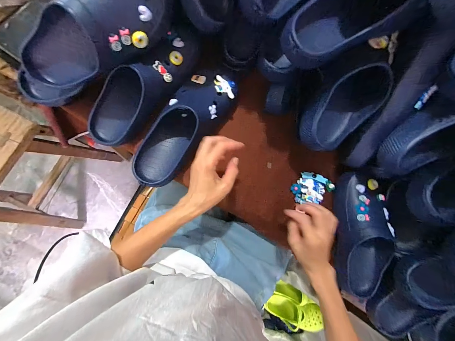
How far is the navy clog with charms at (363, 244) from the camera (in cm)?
46.8
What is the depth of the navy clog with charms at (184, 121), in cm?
44.4
